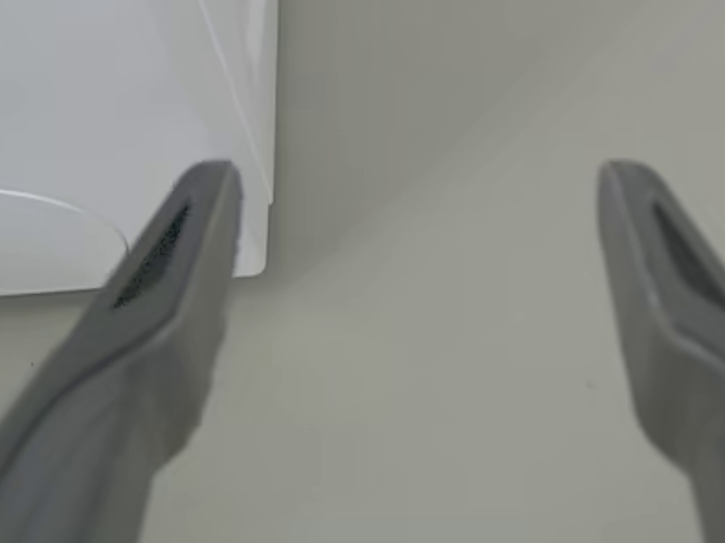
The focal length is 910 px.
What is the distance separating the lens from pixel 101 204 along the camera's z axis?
41.0 centimetres

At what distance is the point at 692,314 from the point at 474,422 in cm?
39.4

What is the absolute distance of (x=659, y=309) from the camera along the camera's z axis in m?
0.088

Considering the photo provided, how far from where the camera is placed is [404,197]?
0.538 meters

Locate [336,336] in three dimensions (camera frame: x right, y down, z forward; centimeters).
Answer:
(-1.4, 3.3, 50.2)

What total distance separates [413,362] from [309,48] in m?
0.232

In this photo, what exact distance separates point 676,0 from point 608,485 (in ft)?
1.054

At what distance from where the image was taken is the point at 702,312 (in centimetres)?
8.7

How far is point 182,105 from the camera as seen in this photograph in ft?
1.150

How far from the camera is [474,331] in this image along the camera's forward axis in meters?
0.495

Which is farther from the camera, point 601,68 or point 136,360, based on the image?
point 601,68

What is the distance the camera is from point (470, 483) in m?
0.460

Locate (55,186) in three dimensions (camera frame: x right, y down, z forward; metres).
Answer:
(-0.132, -0.038, 0.396)

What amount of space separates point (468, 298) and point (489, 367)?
0.134ft

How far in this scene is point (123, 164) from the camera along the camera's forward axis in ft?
1.254

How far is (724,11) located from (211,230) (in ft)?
1.834

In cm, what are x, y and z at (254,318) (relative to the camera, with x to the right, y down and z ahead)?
(-5.9, 2.4, 51.2)

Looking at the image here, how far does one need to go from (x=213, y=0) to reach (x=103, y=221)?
11.4 centimetres

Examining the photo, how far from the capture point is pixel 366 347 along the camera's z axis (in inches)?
19.62
